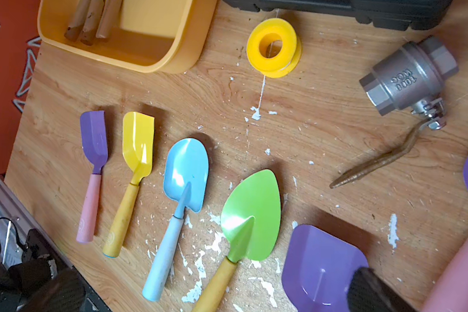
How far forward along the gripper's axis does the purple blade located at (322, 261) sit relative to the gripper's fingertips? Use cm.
That'd be 13 cm.
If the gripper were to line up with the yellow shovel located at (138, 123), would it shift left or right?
Left!
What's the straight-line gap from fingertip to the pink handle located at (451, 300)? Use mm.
approx 225 mm
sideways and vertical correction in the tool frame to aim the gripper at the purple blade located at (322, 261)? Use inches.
The in-plane displacement from the gripper axis to the purple blade located at (322, 261) amounts to 4 in to the right and 6 in down.
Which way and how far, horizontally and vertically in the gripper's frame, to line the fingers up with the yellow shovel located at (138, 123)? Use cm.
Shift 12 cm to the left and 10 cm down.
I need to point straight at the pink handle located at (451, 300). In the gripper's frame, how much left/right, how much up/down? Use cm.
To line the gripper up with the pink handle located at (451, 300) in its own frame, it should move 18 cm to the right and 12 cm down.
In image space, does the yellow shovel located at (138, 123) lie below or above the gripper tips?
In the photo, the yellow shovel located at (138, 123) is above the gripper tips.
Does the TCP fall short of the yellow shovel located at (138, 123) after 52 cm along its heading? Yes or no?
no
